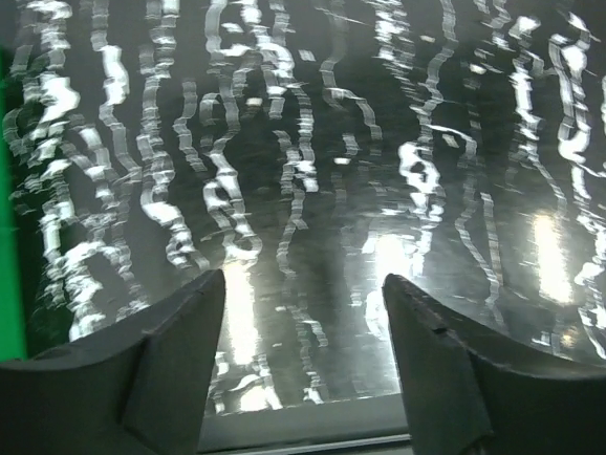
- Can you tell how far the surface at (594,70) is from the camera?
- Approximately 332 millimeters.
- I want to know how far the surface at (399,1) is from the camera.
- Approximately 345 millimeters.
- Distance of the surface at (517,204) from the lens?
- Approximately 330 millimeters.
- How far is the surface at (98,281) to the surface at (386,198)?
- Approximately 253 millimeters.
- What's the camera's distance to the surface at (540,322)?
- Approximately 324 millimeters.
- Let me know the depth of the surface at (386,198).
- Approximately 337 millimeters.
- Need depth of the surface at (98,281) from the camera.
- Approximately 347 millimeters.
